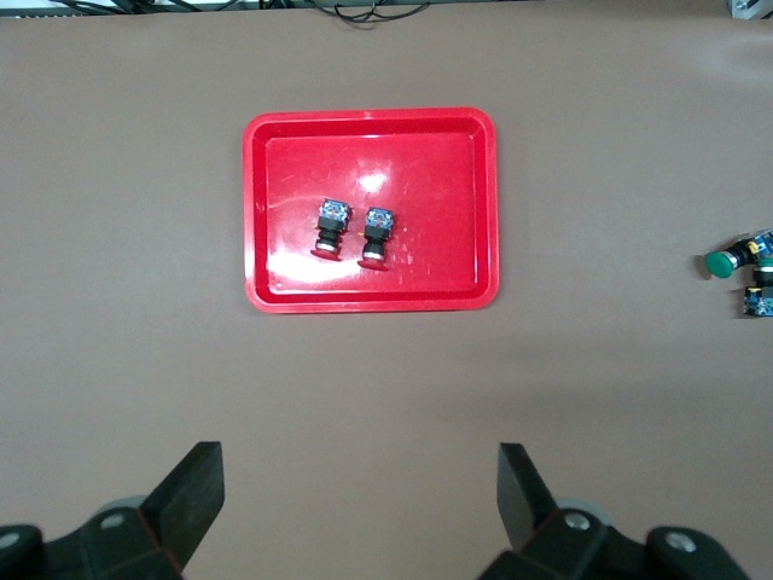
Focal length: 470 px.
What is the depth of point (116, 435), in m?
0.642
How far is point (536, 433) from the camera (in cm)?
63.6
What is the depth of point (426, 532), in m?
0.635
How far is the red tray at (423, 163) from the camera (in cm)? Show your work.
Physical size ≈ 33.3 cm
Opposite edges: (244, 213), (496, 207)
Size in the image = √((496 - 244)² + (213 - 207)²) = 252 px
Distance = focal length × physical size / size in the image = 470 × 33.3 / 252 = 62.1 cm
